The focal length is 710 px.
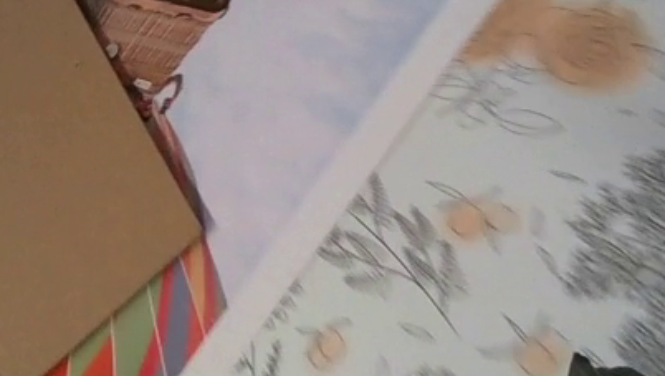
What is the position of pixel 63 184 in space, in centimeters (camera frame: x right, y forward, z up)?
(-11.8, 30.8, 0.2)

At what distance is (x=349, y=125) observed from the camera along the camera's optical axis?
0.848 ft

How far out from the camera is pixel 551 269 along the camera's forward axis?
21.4 cm

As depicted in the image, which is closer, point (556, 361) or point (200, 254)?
point (556, 361)

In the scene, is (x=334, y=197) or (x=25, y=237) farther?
(x=25, y=237)

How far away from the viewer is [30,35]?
34.9 centimetres

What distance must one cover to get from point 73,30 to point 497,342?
24.4 centimetres

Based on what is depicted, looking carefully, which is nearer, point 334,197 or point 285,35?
point 334,197

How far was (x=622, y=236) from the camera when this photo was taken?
0.682ft

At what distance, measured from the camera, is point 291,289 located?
249 millimetres

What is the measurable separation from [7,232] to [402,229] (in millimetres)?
187

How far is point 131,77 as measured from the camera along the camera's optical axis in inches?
12.38

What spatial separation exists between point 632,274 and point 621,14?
0.083 metres

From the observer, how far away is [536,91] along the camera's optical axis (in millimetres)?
232

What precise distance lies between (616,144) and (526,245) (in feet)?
0.133

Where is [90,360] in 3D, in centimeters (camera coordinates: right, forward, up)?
(-9.6, 27.8, -6.8)

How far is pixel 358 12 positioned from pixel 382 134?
0.053 meters

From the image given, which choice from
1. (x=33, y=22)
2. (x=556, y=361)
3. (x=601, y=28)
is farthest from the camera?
(x=33, y=22)

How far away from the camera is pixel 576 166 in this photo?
220 mm

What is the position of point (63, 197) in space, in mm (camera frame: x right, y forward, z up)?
(-118, 306, -4)

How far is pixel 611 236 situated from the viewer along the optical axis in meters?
0.209

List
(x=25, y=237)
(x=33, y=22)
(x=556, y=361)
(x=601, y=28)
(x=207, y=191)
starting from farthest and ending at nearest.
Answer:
1. (x=33, y=22)
2. (x=25, y=237)
3. (x=207, y=191)
4. (x=601, y=28)
5. (x=556, y=361)

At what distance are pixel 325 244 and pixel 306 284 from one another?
0.015 m
